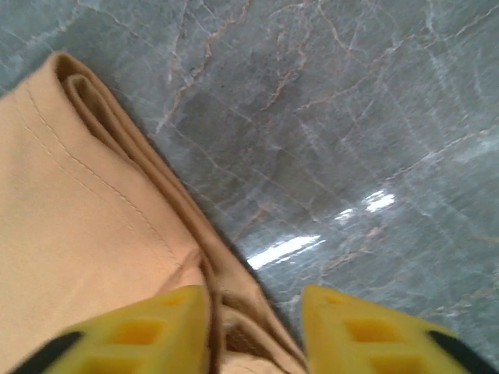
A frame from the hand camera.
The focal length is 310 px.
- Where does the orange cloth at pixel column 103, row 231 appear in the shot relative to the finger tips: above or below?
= above
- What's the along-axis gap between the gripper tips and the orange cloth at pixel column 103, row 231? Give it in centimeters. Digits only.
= 2.5
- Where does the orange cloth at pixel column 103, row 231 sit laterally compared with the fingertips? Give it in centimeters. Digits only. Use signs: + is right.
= -5.6
